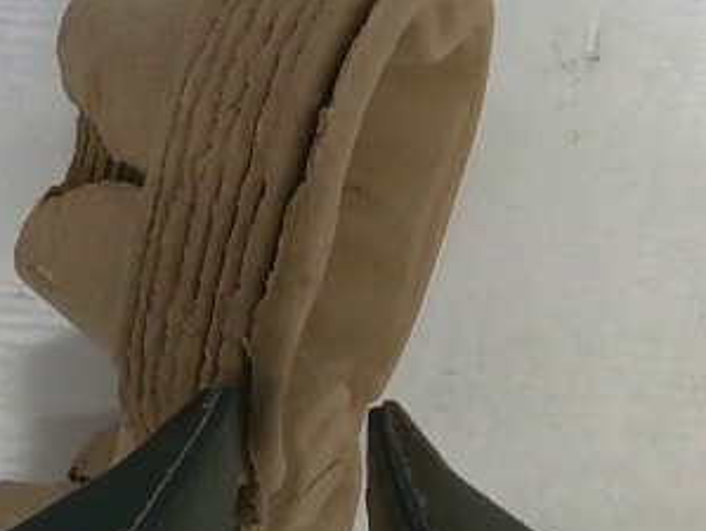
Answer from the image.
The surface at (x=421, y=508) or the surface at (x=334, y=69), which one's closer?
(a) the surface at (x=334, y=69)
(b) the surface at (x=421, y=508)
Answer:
b
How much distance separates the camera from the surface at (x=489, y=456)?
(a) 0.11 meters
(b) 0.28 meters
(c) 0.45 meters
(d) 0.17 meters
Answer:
b
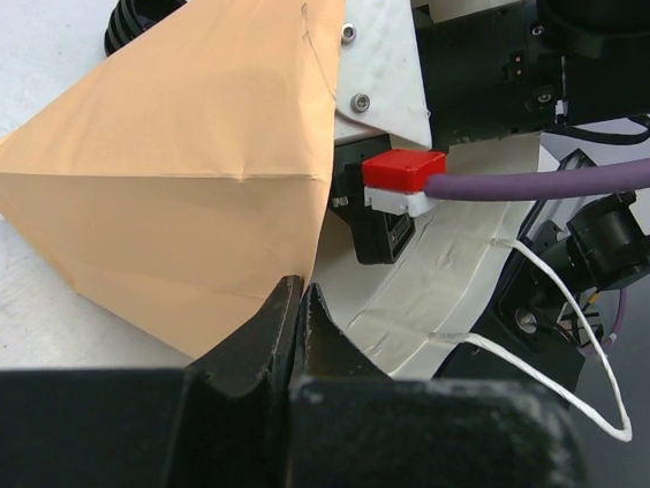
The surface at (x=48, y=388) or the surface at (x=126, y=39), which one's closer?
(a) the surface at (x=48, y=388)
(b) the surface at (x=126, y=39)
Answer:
a
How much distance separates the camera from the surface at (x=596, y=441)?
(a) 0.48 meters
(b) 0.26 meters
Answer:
a
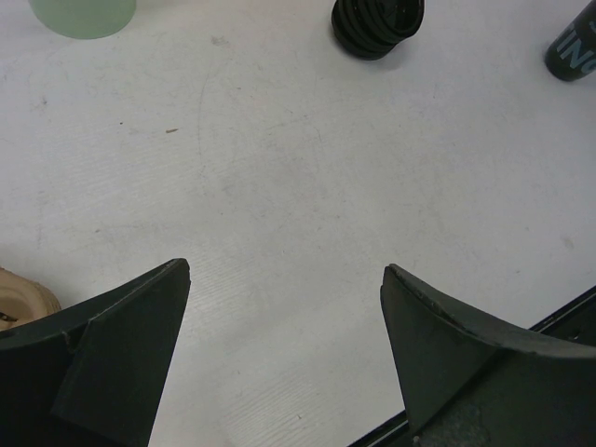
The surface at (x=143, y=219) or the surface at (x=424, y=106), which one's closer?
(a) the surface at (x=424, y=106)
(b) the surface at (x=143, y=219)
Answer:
b
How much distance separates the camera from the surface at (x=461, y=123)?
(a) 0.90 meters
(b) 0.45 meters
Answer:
b
